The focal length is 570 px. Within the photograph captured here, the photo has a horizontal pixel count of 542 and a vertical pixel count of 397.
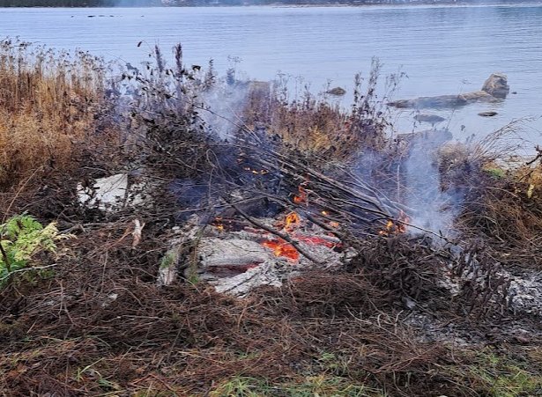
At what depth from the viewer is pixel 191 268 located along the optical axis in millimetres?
4609

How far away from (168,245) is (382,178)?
2791 millimetres

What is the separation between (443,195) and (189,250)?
299 centimetres

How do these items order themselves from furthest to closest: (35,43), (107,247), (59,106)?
(35,43)
(59,106)
(107,247)

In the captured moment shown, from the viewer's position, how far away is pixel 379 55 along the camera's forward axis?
22.9 m

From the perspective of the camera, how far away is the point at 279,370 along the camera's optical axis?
336 centimetres

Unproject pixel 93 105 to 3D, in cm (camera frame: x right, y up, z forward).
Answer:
(-271, 143, 870)

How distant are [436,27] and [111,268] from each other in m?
39.7

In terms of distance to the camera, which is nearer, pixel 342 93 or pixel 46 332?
pixel 46 332

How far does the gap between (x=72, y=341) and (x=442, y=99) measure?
13535mm

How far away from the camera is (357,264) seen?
4637 millimetres

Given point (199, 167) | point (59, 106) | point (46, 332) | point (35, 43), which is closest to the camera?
point (46, 332)

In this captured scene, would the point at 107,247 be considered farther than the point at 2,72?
No

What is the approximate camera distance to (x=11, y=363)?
3342 mm

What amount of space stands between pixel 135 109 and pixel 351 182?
2.81m

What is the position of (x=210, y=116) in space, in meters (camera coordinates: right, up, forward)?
(-0.74, 1.00, 6.97)

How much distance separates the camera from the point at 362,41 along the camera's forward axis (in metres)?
29.6

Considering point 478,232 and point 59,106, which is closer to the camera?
point 478,232

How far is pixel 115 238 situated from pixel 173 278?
769 millimetres

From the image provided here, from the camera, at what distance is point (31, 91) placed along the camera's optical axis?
9.93 metres

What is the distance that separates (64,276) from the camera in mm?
4215

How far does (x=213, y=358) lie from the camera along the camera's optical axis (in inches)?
138

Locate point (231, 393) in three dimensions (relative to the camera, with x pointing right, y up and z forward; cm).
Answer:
(-22, -107, 313)
